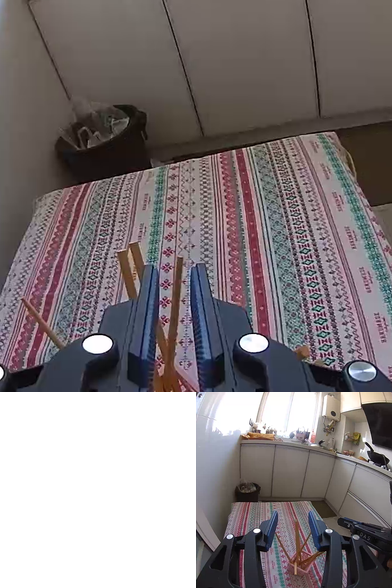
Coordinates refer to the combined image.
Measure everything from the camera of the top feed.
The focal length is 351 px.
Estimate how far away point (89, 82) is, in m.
1.088
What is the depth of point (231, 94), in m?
1.078
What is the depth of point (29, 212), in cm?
84.0
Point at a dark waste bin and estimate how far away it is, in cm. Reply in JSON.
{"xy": [107, 148], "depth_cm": 93.4}
